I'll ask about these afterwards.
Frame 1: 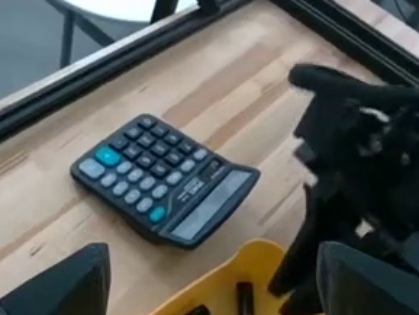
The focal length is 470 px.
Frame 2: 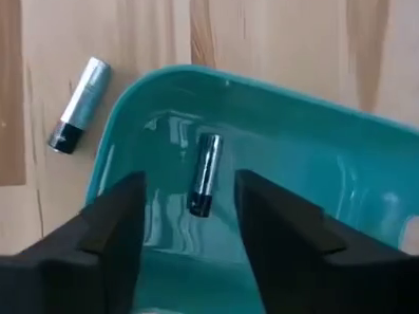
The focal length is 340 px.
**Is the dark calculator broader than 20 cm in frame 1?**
no

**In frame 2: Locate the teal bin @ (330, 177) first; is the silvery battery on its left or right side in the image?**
left

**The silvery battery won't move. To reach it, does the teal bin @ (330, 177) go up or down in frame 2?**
up

